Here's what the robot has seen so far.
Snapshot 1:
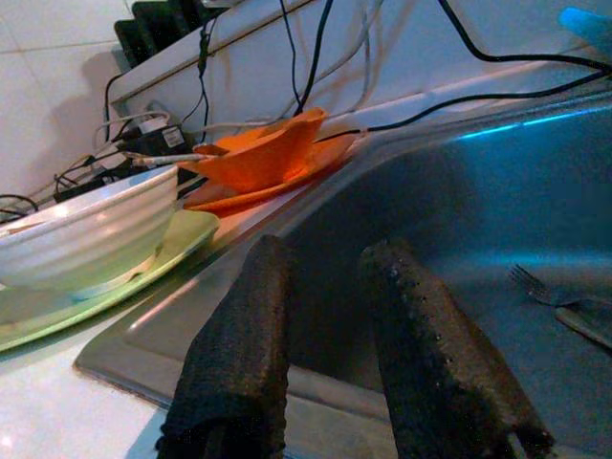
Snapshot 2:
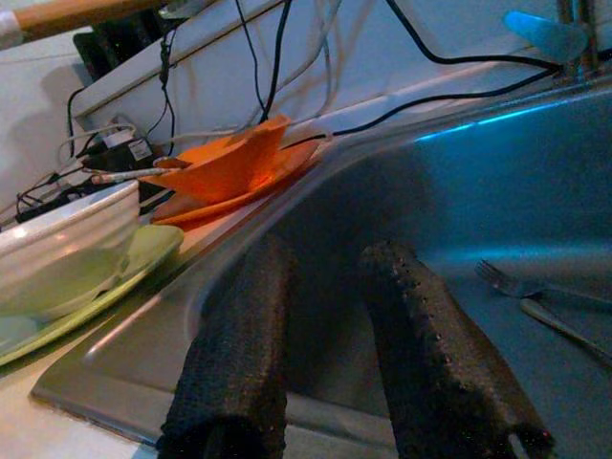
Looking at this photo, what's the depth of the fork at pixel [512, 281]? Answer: About 388 mm
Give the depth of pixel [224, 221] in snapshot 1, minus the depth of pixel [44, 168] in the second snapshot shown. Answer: -405 mm
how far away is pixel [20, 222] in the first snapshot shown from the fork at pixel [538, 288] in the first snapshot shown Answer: About 481 mm
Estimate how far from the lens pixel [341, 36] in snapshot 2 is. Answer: About 485 mm
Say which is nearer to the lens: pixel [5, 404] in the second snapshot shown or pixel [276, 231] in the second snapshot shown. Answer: Pixel [5, 404] in the second snapshot shown
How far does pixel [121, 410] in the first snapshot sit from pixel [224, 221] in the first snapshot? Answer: About 242 mm
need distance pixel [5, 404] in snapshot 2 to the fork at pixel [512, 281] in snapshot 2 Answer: About 414 mm
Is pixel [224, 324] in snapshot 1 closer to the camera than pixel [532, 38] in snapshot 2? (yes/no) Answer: Yes
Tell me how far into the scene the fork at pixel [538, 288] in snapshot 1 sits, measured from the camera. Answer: About 379 mm
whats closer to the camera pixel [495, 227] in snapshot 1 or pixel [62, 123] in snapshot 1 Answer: Pixel [495, 227] in snapshot 1
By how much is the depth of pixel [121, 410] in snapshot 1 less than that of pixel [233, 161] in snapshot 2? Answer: 236 mm
